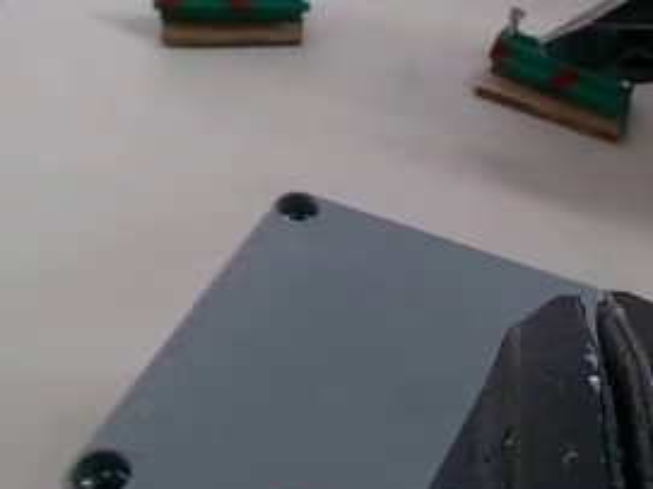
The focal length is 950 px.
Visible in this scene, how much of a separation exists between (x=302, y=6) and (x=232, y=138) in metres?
0.06

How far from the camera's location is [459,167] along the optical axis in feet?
0.91

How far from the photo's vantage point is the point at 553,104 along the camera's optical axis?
0.974ft

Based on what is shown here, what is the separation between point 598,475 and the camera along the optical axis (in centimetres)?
6.4

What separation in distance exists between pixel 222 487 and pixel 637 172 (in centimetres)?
19.1

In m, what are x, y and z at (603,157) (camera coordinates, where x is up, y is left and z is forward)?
(0.027, -0.085, 0.285)

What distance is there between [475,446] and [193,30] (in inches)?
10.05

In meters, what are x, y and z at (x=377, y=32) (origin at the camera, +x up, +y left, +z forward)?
(0.072, -0.018, 0.327)

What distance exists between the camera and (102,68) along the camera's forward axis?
0.986ft

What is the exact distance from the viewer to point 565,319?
84 millimetres

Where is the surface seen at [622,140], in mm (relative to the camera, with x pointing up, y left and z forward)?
(33, -94, 293)

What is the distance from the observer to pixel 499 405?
0.251 ft

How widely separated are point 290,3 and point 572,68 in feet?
0.30

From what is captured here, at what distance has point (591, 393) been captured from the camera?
0.236 ft

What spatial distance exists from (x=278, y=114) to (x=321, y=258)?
129 millimetres

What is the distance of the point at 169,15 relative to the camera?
0.31 m

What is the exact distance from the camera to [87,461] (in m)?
0.14
